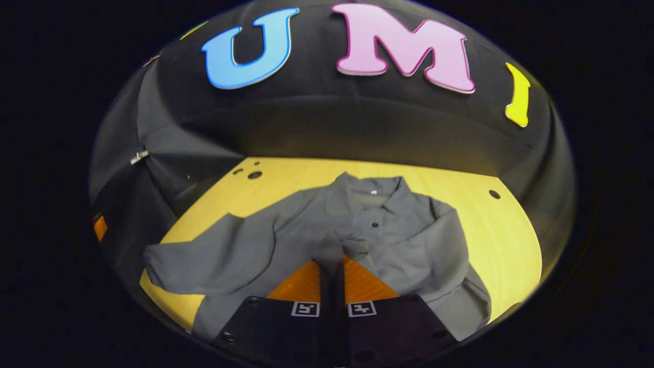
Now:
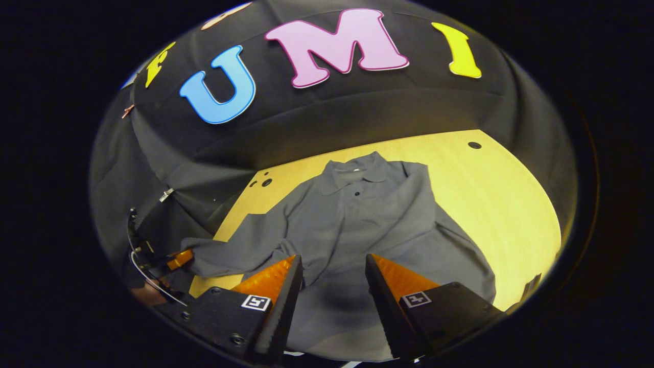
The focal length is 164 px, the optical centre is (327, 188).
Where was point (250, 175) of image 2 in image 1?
[237, 159]
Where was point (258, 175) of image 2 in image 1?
[246, 162]
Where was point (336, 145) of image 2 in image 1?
[351, 154]
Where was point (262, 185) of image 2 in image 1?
[249, 176]
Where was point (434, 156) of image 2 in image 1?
[456, 196]
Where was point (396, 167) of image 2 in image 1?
[421, 201]
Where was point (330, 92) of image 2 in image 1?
[377, 90]
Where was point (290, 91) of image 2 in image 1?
[330, 74]
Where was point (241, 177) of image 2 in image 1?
[227, 159]
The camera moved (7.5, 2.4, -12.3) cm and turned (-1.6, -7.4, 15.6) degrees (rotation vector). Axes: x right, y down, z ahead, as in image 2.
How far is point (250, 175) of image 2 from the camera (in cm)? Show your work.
In image 1: (237, 159)
Lens distortion: too large to triangulate
Depth by eye ≈ 78.1 cm
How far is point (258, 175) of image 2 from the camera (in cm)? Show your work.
In image 1: (246, 162)
Lens distortion: too large to triangulate
Depth by eye ≈ 79.0 cm
